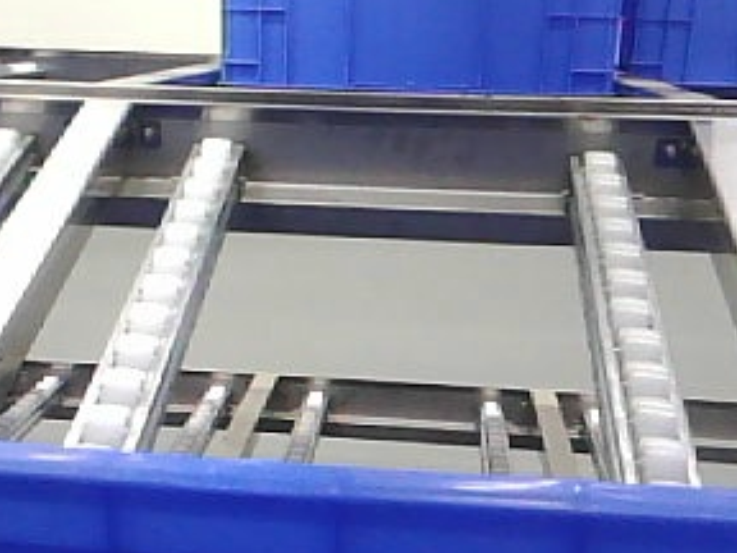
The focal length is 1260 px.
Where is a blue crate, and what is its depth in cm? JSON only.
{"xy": [390, 11], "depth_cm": 136.6}
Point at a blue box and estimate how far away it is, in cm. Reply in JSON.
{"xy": [715, 21], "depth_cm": 164.5}
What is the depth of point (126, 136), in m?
1.027
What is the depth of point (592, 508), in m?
0.360
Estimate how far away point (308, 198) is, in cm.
102.9
